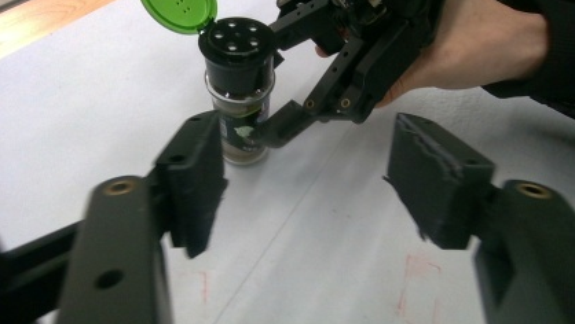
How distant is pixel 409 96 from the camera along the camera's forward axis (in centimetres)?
29.4

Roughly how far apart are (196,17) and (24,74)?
0.207 meters

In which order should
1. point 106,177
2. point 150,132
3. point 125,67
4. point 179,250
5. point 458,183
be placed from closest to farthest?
point 458,183 → point 179,250 → point 106,177 → point 150,132 → point 125,67

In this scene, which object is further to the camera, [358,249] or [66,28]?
[66,28]

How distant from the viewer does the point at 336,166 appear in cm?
24.4

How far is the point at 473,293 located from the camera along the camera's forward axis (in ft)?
0.663

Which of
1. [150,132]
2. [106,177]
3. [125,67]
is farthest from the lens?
[125,67]

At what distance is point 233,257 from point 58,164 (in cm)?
15.1

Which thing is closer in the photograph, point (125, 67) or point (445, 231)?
point (445, 231)

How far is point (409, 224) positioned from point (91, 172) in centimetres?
24.1

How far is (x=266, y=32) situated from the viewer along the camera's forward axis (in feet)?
0.529

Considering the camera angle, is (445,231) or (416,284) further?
(416,284)

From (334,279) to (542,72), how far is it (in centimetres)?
19.8

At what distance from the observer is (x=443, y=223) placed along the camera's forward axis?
0.274ft

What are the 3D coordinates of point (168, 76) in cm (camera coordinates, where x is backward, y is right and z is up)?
(-27.8, -11.1, 8.0)

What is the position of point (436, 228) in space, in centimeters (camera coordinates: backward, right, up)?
(-8.6, 4.3, -1.9)

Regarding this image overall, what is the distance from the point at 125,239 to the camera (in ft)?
0.200

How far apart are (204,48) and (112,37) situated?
20.7 centimetres

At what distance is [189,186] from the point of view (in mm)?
79

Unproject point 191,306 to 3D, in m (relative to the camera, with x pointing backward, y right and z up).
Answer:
(-0.182, -0.058, -0.089)

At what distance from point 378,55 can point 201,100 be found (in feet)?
0.553

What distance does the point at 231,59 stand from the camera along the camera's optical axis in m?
0.150

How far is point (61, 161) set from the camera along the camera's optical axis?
8.80 inches
